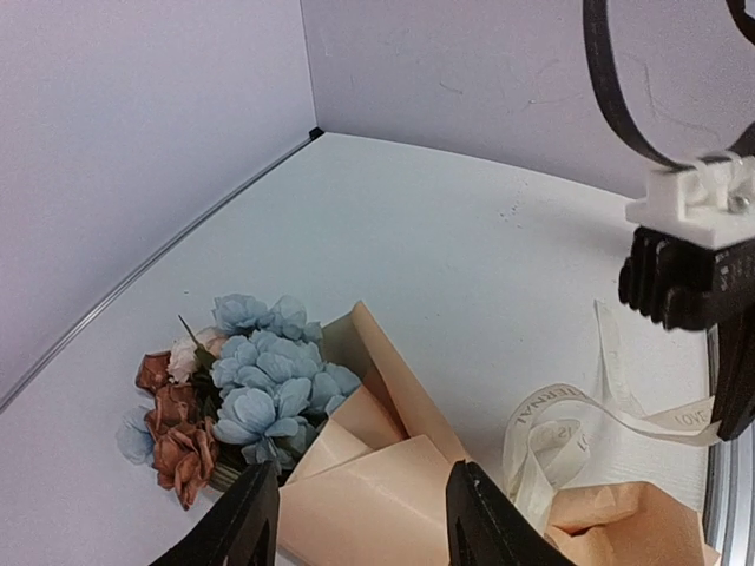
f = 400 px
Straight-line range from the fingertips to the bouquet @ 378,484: 4.8 inches.
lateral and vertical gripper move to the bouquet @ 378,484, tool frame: 0.2 inches to the right; 4.0 inches down.
